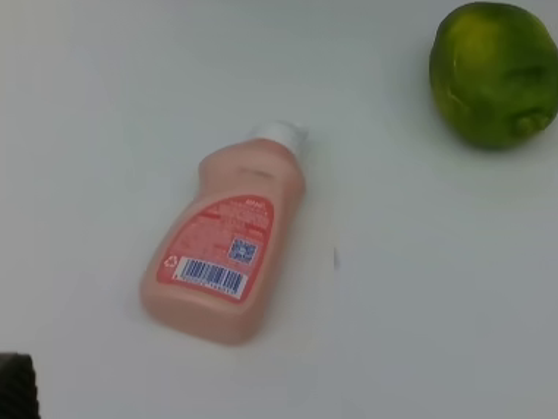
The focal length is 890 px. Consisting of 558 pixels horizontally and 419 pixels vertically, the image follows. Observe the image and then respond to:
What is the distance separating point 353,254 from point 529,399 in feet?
0.323

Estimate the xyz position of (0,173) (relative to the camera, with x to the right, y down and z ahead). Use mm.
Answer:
(-137, -18, 441)

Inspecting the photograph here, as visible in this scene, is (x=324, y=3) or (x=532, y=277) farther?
(x=324, y=3)

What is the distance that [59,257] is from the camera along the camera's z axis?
0.414 m

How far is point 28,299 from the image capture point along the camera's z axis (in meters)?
0.401

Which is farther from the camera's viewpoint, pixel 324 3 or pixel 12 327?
pixel 324 3

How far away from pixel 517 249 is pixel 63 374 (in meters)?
0.210

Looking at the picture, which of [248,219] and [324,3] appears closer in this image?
[248,219]

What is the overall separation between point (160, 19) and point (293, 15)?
7.6cm

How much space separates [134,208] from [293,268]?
0.274 ft

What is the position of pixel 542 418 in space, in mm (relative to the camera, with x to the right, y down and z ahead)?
(108, 85, 369)

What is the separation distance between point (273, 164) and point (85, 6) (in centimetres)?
17.7

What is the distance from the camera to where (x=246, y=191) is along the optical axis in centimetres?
39.9

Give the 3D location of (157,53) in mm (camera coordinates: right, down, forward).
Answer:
(-67, -86, 488)

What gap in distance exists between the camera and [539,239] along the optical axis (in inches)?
16.46

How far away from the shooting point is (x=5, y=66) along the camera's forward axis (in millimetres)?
482

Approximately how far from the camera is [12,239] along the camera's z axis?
0.419 metres

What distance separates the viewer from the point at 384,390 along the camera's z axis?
0.376 m

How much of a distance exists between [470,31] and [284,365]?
7.05 inches

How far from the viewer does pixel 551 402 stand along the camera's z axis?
0.373m

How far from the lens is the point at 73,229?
1.387ft
